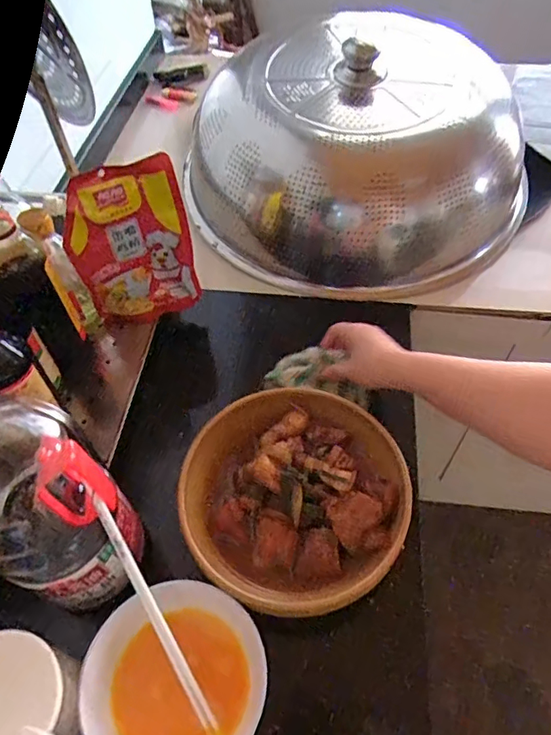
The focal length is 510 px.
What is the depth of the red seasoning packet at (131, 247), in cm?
61.8
